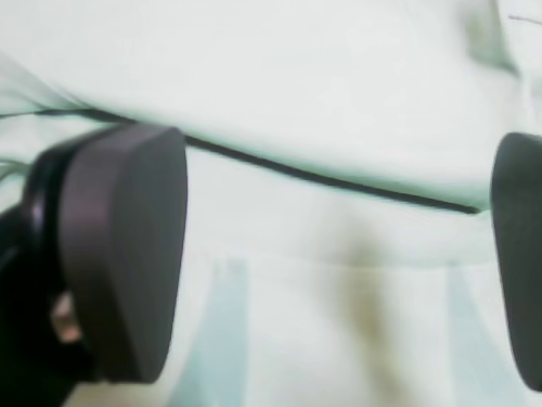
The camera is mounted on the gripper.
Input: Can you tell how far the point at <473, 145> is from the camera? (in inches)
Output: I'd say 7.1 inches.
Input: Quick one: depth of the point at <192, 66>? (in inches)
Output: The depth is 7.8 inches.
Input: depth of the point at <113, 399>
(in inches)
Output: Estimated at 7.6 inches.
